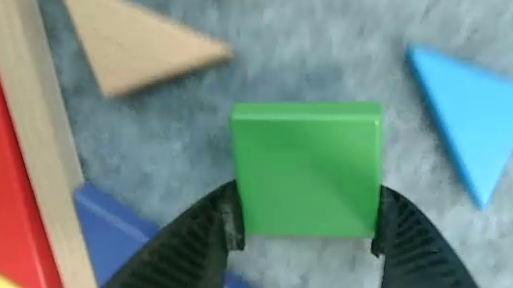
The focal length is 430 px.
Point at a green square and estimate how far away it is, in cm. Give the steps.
Pixel: (307, 157)
Edge pixels: (236, 170), (380, 170)
Apparent size = 380 − 236 = 144 px
True size ≈ 3.5 cm
Distance from the camera = focal length × true size ÷ apparent size = 430 × 3.5 ÷ 144 = 10.5 cm
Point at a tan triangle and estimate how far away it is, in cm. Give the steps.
Pixel: (136, 48)
Edge pixels: (107, 94), (145, 8)
Apparent size = √((145 − 107)² + (94 − 8)²) = 94 px
True size ≈ 2.3 cm
Distance from the camera = focal length × true size ÷ apparent size = 430 × 2.3 ÷ 94 = 10.5 cm
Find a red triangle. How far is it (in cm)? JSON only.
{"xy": [9, 239], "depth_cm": 11.5}
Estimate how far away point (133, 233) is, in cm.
11.6
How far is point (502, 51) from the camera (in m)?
0.12
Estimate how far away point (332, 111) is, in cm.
10.0
